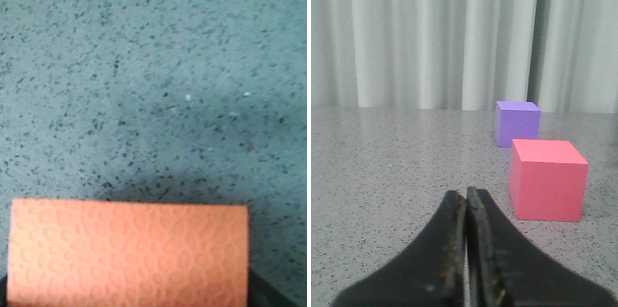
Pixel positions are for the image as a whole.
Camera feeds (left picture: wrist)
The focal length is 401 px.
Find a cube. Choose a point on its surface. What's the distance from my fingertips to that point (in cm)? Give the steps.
Where the fingertips would meet: pixel (128, 296), depth ≈ 11.7 cm
Cube: pixel (125, 286), depth ≈ 8.9 cm
Forward = object depth − fingertip depth = 8.9 − 11.7 = -2.8 cm
Right of the fingertips ≈ -0.1 cm
Down from the fingertips ≈ -1.0 cm
Total distance = √(forward² + right² + down²) = √((-2.8)² + (-0.1)² + (-1.0)²) = 3.0 cm
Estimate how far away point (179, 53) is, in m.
0.200
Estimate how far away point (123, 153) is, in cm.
19.3
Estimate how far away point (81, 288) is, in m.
0.090
